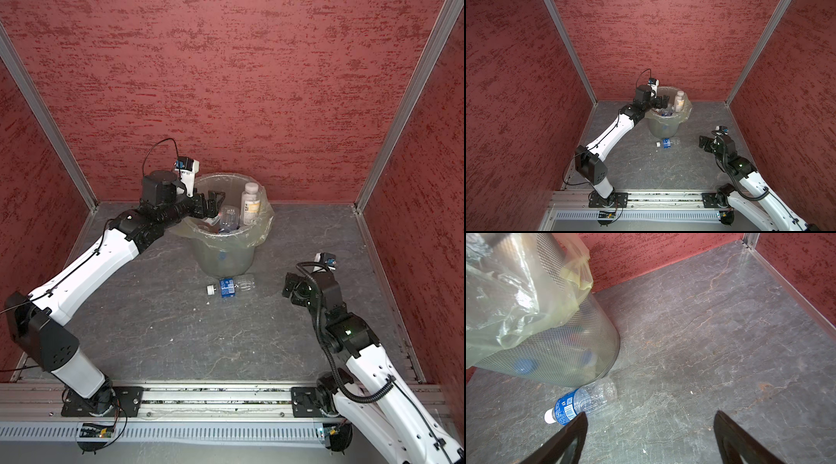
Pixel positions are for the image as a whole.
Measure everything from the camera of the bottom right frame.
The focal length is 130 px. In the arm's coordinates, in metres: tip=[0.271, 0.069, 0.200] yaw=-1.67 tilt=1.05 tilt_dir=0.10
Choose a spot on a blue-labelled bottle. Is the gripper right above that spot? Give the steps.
Blue-labelled bottle: pixel (584, 404)
Where the gripper would land: (679, 425)
Gap right in the picture ~ -0.178 m
Gap up in the picture ~ 0.036 m
Picture right, in the arm's axes = (cos(yaw), sin(yaw)) = (cos(-1.67), sin(-1.67)) = (-0.099, -0.995)
Picture up, in the arm's axes = (-sin(yaw), cos(yaw)) = (0.995, -0.099)
Move = gap right * picture right + gap up * picture up = -0.178 * (-0.099, -0.995) + 0.036 * (0.995, -0.099) = (0.053, 0.174) m
Target = tip + move = (0.271, 0.069) + (0.053, 0.174) = (0.324, 0.243) m
Distance to move = sqrt(0.053**2 + 0.174**2) = 0.182 m
Lined up (within 0.02 m)? 0.182 >= 0.02, so no
